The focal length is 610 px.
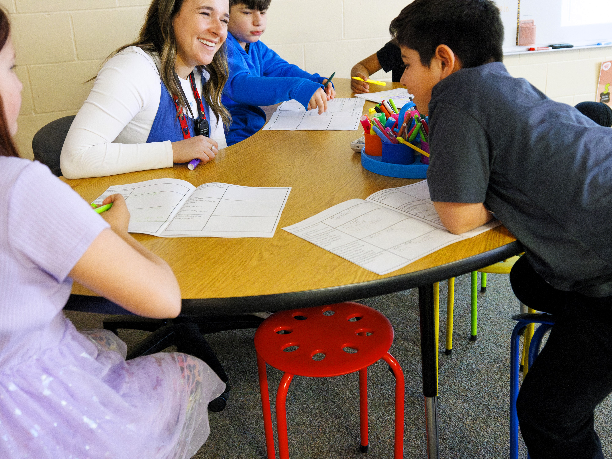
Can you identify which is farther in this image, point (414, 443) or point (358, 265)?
point (414, 443)

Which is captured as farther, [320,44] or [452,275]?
[320,44]

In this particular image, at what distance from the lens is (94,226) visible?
0.75 meters

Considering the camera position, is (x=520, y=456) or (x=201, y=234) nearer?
(x=201, y=234)

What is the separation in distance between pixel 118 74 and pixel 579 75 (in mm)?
3041

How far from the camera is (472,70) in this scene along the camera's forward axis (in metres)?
1.05

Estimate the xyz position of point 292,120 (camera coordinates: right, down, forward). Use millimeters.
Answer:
(-44, -366, 2024)

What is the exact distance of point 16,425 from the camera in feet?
2.62

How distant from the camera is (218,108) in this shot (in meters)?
1.96

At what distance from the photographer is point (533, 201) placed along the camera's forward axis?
1.01 meters

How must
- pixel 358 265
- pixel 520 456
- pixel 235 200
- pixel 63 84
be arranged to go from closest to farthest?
pixel 358 265
pixel 235 200
pixel 520 456
pixel 63 84

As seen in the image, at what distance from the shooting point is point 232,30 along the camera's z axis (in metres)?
2.32

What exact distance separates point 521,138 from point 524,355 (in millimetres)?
1015

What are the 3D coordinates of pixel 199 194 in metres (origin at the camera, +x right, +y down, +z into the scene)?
(-0.23, -0.08, 1.31)

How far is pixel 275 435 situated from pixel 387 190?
2.58ft

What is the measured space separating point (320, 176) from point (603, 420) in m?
1.01

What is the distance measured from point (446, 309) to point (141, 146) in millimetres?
1126

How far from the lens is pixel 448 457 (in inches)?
59.9

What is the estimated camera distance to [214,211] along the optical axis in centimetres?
121

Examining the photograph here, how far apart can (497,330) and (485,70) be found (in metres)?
1.23

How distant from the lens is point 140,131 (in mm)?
1724

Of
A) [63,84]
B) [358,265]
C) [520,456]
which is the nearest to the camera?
[358,265]

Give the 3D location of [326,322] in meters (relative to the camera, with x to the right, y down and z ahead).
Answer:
(0.05, 0.21, 1.34)
